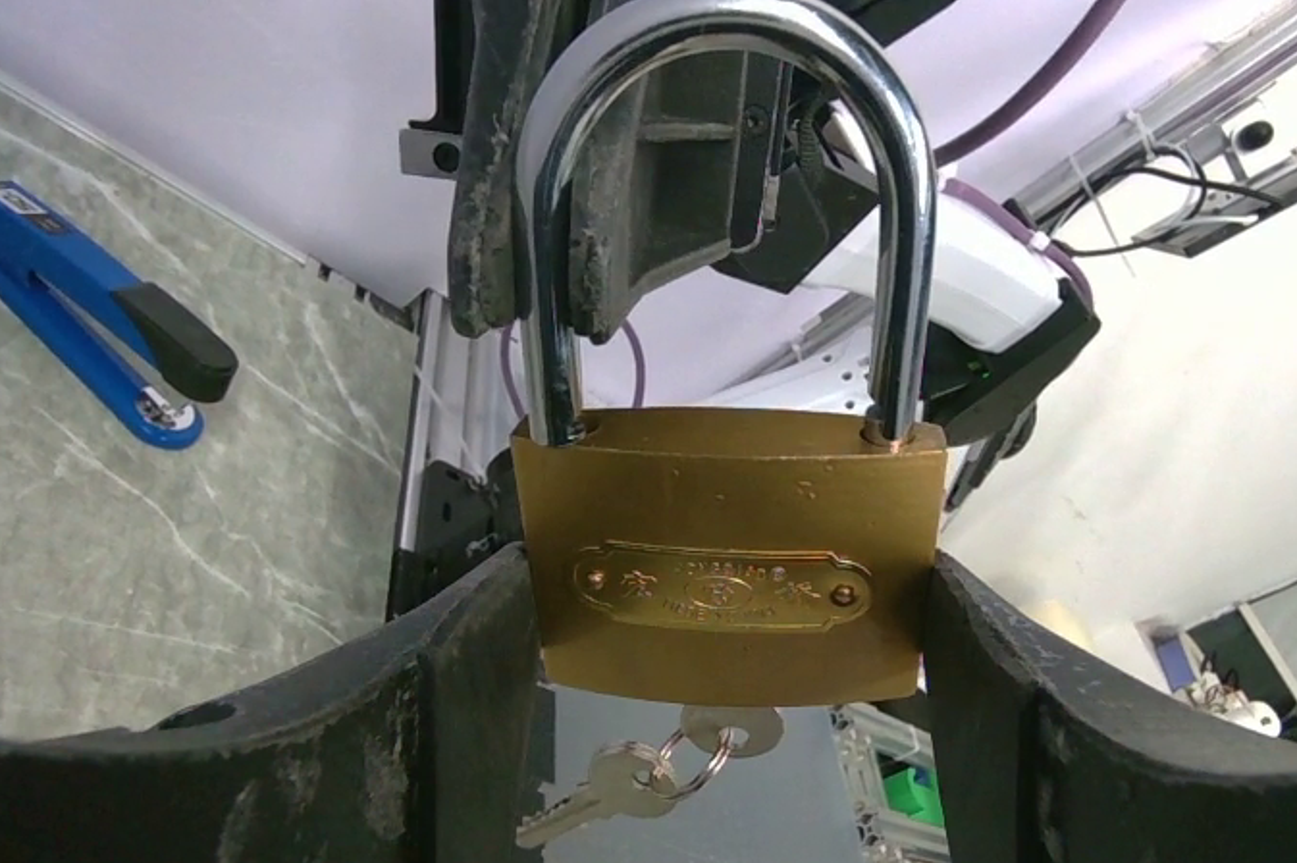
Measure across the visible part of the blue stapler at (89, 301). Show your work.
True span: about 5.8 cm
Endpoints: (45, 346), (126, 265)
Apparent span = sqrt((126 - 45)^2 + (346 - 265)^2) = 115 px
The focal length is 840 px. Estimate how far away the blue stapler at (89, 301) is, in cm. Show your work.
Depth = focal length * true span / apparent span = 840 * 5.8 / 115 = 42.4 cm
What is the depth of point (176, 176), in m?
0.591
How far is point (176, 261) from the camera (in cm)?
51.6
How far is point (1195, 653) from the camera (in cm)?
236.0
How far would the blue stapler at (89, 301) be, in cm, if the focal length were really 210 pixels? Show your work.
Depth = focal length * true span / apparent span = 210 * 5.8 / 115 = 10.6 cm
